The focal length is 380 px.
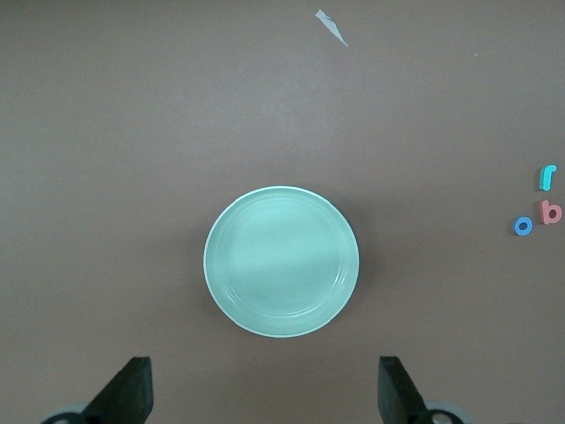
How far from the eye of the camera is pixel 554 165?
0.486 metres

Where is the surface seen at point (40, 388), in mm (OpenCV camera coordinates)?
(-344, 251, 542)

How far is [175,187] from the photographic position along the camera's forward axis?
1.643 feet

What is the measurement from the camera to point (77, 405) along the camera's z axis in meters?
0.545

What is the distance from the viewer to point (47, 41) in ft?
1.567

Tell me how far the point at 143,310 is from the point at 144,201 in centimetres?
15.0

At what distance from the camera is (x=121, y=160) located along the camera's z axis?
497mm

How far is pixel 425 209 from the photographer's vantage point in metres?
0.500

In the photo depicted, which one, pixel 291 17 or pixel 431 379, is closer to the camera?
pixel 291 17

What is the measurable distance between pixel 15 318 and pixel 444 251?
23.32 inches

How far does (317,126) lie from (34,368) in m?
0.514

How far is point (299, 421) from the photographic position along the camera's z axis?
0.544 meters

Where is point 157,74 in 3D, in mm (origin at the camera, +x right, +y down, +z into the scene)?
(-155, -170, 481)

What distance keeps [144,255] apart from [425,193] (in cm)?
38.0

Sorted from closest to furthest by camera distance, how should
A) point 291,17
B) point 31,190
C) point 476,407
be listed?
point 291,17 → point 31,190 → point 476,407

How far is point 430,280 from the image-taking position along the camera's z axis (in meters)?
0.513

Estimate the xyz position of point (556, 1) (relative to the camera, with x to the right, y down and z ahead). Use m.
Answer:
(0.335, -0.257, 0.463)

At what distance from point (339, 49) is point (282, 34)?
0.073 metres

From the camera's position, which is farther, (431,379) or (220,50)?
(431,379)

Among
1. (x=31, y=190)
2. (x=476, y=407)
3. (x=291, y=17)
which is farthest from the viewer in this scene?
(x=476, y=407)

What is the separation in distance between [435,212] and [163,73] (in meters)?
0.390

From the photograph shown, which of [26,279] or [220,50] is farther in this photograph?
[26,279]

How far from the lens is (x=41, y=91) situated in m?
0.486
